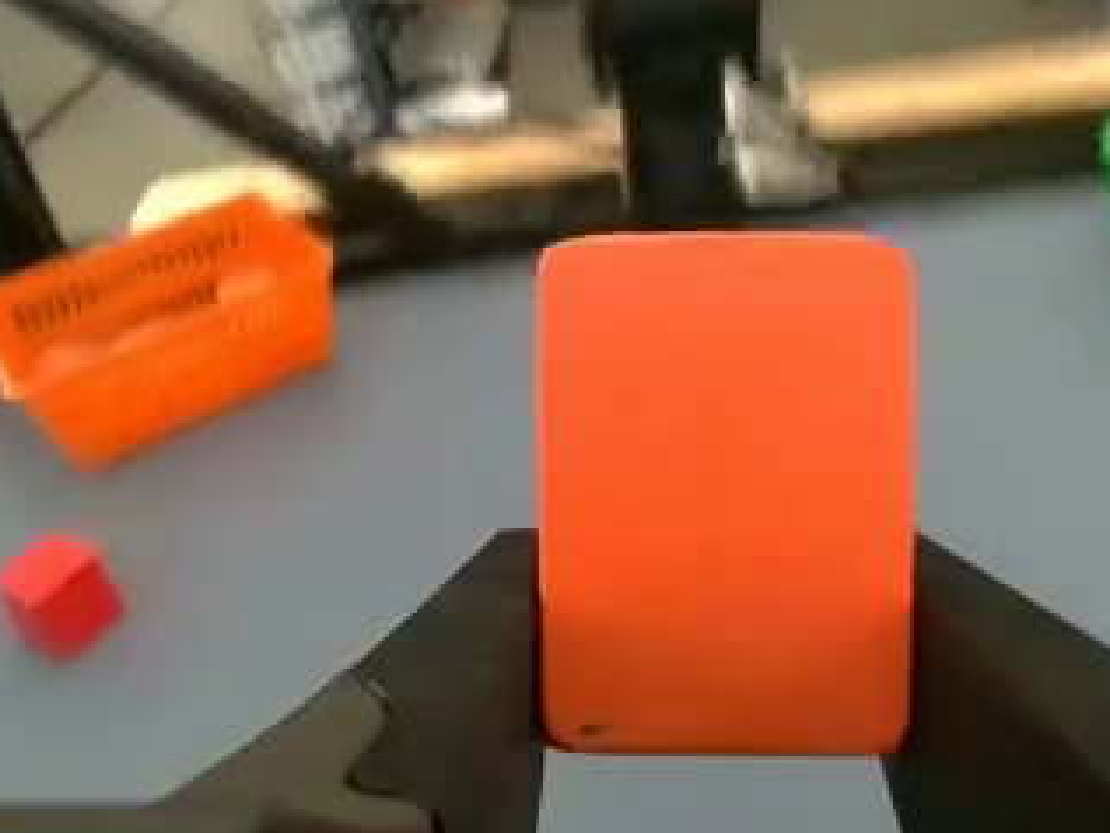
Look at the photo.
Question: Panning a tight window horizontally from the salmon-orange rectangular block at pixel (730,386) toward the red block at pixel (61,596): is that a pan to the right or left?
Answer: left

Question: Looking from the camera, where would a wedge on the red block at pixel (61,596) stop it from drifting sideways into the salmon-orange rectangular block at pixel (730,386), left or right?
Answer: right

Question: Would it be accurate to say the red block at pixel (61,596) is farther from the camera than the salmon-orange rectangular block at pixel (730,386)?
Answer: yes

